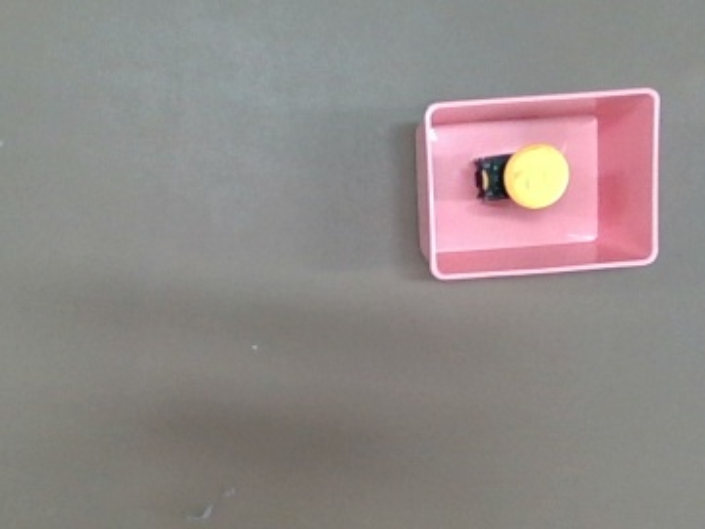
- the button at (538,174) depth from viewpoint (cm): 45.4
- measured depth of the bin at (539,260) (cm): 50.4
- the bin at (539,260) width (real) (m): 0.151
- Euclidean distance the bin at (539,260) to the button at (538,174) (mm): 72
